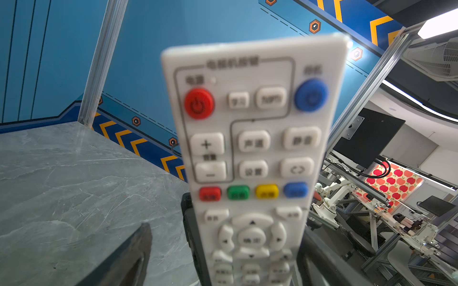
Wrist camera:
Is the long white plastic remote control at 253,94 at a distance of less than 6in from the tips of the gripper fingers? yes
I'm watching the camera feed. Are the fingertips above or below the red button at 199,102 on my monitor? In the image, the fingertips are below the red button at 199,102.
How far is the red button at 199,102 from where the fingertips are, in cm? About 7.8cm from the red button at 199,102.
